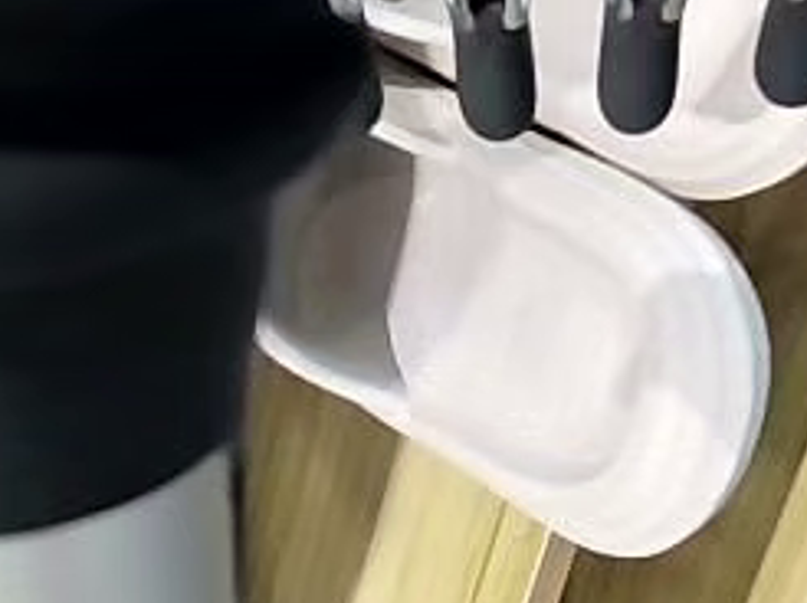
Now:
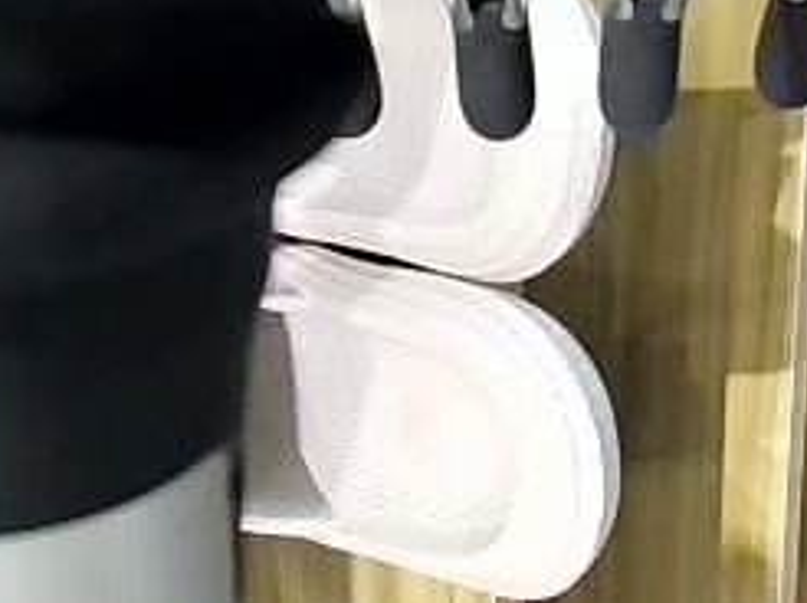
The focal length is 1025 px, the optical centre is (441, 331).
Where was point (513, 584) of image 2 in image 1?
[599, 529]
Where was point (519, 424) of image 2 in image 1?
[656, 355]
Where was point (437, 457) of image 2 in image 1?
[543, 366]
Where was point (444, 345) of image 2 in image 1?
[593, 246]
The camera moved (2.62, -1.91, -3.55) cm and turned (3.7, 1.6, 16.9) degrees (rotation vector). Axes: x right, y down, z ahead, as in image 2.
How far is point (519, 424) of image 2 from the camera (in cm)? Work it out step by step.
Match in image 1: (656, 355)
Lens distortion: small
With the camera's turn undone = (656, 355) rotated by (-3.7, -1.6, -16.9) degrees = (634, 361)
Shift in x = 634 − 519 = 115 px
Pixels from centre = 634 − 441 = 193 px
Depth = (focal length × move right − pixels from centre × move ahead) / shift = (1025 × 2.62 − 193 × (-3.55)) / 115 = (2685.5 − (-685.15)) / 115 = 3370.65 / 115 = 29.3 cm
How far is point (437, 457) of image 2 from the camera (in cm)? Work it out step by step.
Match in image 1: (543, 366)
Lens distortion: small
With the camera's turn undone = (543, 366) rotated by (-3.7, -1.6, -16.9) degrees = (530, 404)
Shift in x = 530 − 437 = 93 px
Pixels from centre = 530 − 441 = 89 px
Depth = (focal length × move right − pixels from centre × move ahead) / shift = (1025 × 2.62 − 89 × (-3.55)) / 93 = (2685.5 − (-315.95)) / 93 = 3001.45 / 93 = 32.3 cm
